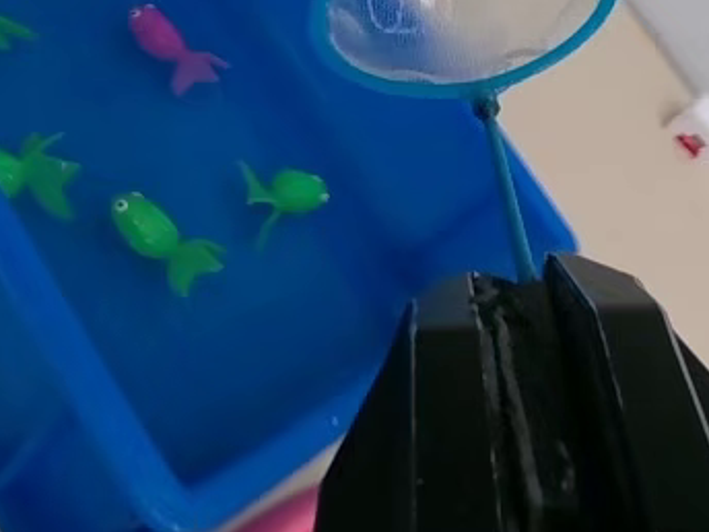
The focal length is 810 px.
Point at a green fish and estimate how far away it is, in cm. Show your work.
Pixel: (143, 223)
Edges: (124, 194), (202, 272)
Span in pixels = sqrt((202 - 124)**2 + (272 - 194)**2) = 110 px
Actual span ~ 3.5 cm
Depth = focal length * actual span / span in pixels = 810 * 3.5 / 110 = 25.8 cm
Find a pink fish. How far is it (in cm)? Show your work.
Pixel: (157, 36)
Edges: (130, 22), (206, 81)
Span in pixels = sqrt((206 - 130)**2 + (81 - 22)**2) = 96 px
Actual span ~ 3.3 cm
Depth = focal length * actual span / span in pixels = 810 * 3.3 / 96 = 27.8 cm
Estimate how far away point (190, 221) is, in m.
0.272
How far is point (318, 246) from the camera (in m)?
0.307
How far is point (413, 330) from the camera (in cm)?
7.0
